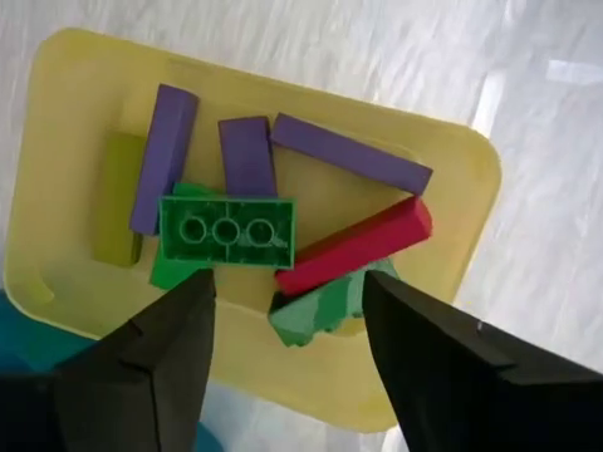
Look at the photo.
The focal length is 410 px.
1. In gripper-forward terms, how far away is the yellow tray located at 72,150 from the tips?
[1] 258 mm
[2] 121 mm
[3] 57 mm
2
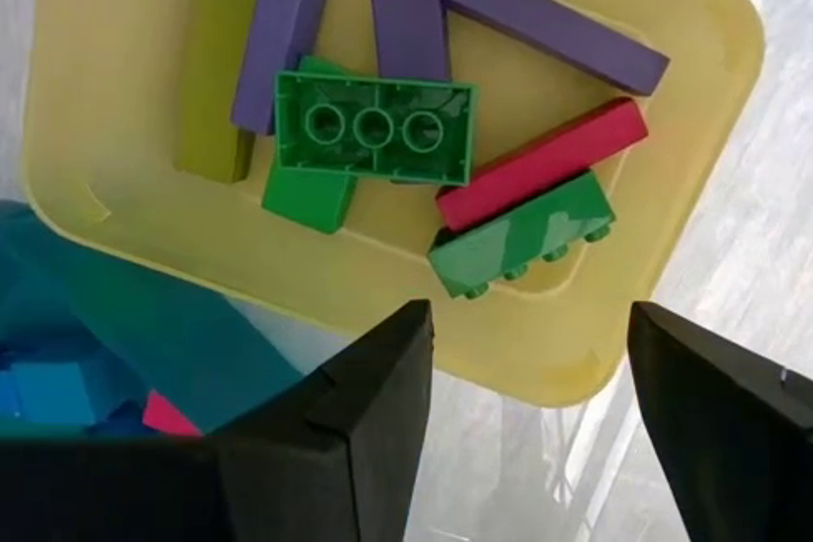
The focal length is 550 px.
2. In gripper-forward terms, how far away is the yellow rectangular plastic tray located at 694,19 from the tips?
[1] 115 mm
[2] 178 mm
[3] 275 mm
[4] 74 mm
1
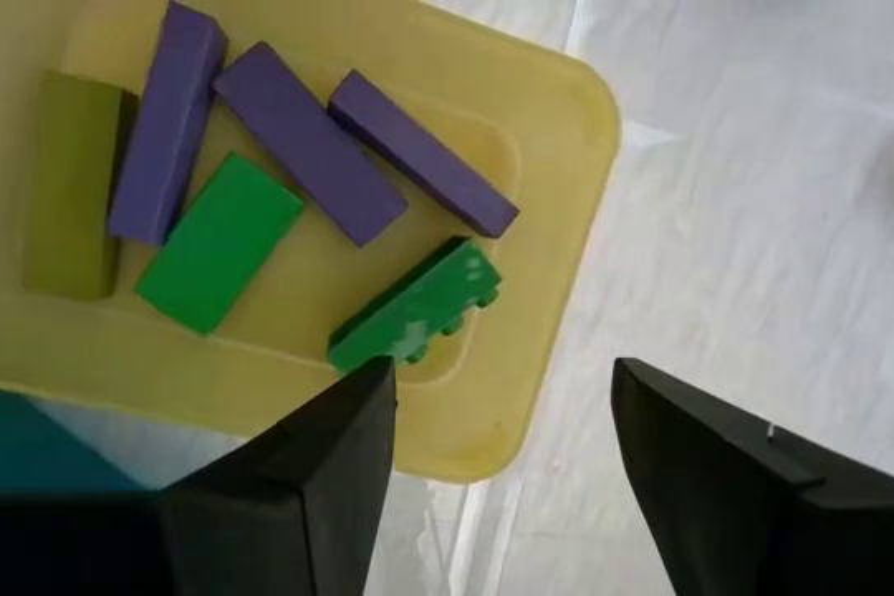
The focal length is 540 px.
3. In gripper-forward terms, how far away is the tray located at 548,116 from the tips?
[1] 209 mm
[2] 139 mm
2
